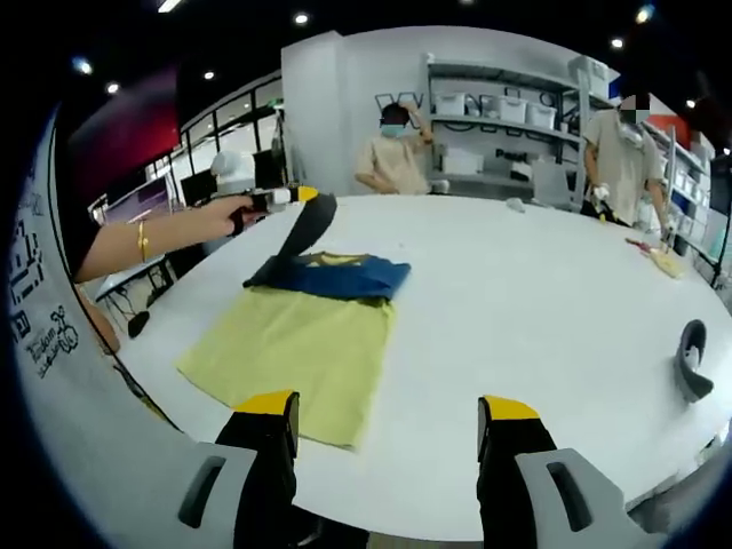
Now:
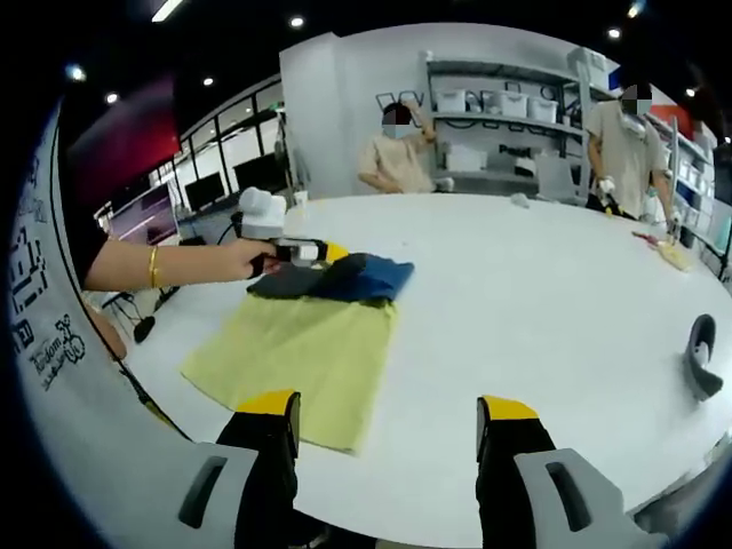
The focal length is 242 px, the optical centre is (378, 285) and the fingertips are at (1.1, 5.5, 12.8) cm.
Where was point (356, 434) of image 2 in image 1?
[356, 430]
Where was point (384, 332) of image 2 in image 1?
[382, 331]
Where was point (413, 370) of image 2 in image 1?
[410, 368]
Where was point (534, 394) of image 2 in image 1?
[530, 395]
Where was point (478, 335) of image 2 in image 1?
[474, 337]
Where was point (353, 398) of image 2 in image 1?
[353, 395]
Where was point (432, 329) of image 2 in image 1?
[429, 329]
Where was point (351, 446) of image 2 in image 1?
[351, 442]
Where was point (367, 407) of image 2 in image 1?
[367, 405]
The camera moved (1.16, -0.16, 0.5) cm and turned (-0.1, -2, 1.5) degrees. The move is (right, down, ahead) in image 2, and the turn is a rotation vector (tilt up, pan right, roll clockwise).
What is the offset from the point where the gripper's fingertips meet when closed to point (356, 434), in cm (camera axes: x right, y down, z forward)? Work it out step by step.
Same point in image 1: (356, 430)
Lens distortion: too large to triangulate
Estimated depth ~ 23.6 cm
Right of the camera ~ -2.5 cm
Down from the camera ~ 16.9 cm
Offset = (right, down, depth) - fingertips = (-2.5, 16.9, 23.6) - (1.1, 5.5, 12.8) = (-3.6, 11.4, 10.8) cm
Between the fingers? no
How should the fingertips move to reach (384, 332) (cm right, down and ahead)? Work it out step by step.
Same point in image 1: (382, 331)
Lens distortion: small
Corrected for the turn = (382, 331) rotated by (0.1, 2, -1.5) degrees = (392, 330)
Shift in x = 392 - 384 = 8 px, too small to triangulate
Estimated depth ~ 37.0 cm
Right of the camera = (x - centre x) * depth / focal length = (384 - 378) * 37.0 / 242 = 0.9 cm
Down from the camera = (y - centre y) * depth / focal length = (332 - 285) * 37.0 / 242 = 7.2 cm
Offset = (right, down, depth) - fingertips = (0.9, 7.2, 37.0) - (1.1, 5.5, 12.8) = (-0.2, 1.7, 24.2) cm
Between the fingers? no
